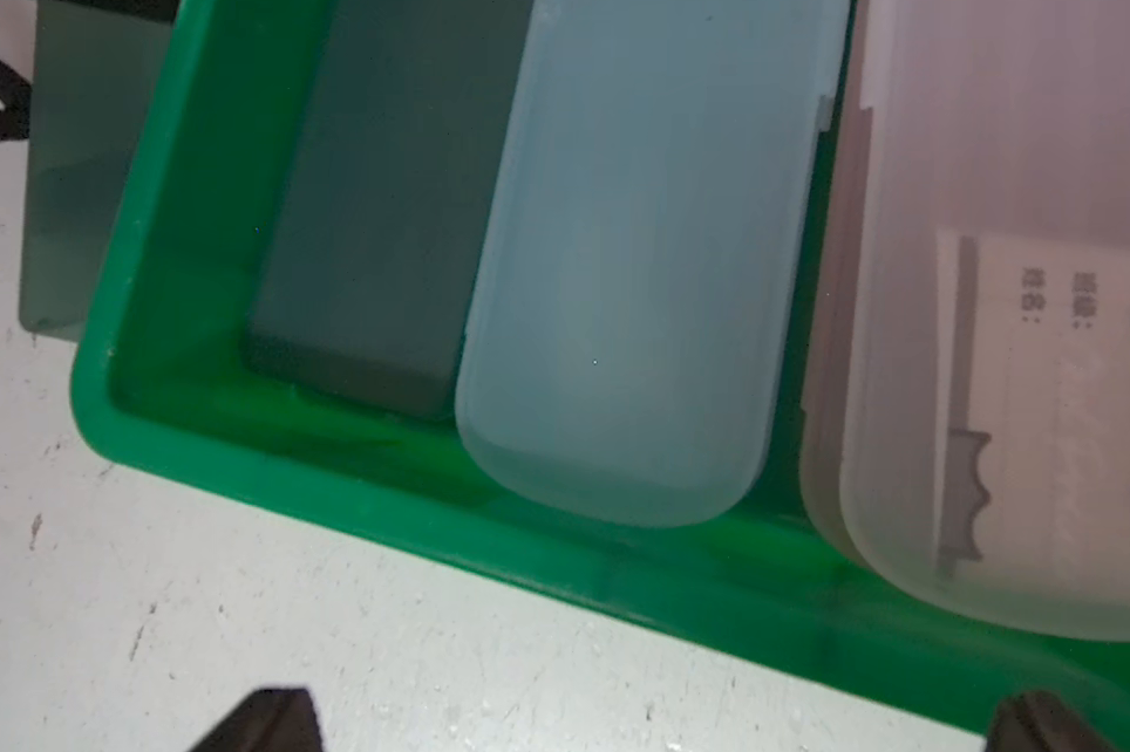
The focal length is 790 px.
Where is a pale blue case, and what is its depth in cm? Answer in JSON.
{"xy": [685, 45], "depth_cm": 19.5}
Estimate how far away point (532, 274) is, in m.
0.194
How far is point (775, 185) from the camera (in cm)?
18.5
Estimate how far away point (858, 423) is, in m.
0.165
